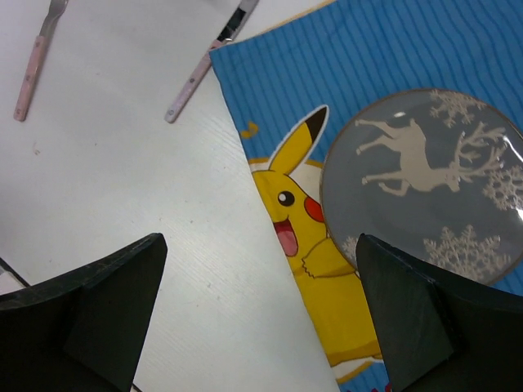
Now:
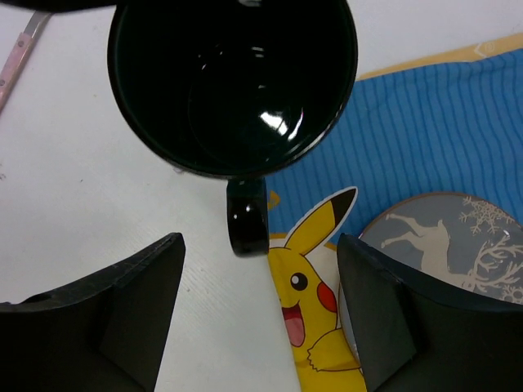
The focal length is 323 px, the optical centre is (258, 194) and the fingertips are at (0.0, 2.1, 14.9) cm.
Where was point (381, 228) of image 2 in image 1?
[352, 135]
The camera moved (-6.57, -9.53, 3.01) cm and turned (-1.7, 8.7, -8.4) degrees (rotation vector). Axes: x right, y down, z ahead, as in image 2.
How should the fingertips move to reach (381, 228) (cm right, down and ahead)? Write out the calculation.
In image 1: (352, 135)
Lens distortion: small
With the camera's turn undone = (352, 135) rotated by (1.7, -8.7, 8.4) degrees = (309, 138)
Shift in y = 138 - 228 = -90 px
Pixels from centre = 138 - 194 = -56 px
Depth = (focal length * move down - pixels from centre * move ahead) / shift = (323 * (-9.53) - (-56) * 3.01) / (-90) = (-3078.19 - (-168.56)) / (-90) = -2909.63 / (-90) = 32.3 cm
Right of the camera = (x - centre x) * depth / focal length = (381 - 258) * 32.3 / 323 = 12.3 cm
Down from the camera = (y - centre y) * depth / focal length = (228 - 194) * 32.3 / 323 = 3.4 cm
Offset = (right, down, depth) - fingertips = (12.3, 3.4, 32.3) - (0.0, 2.1, 14.9) = (12.3, 1.3, 17.4) cm
Between the fingers? no
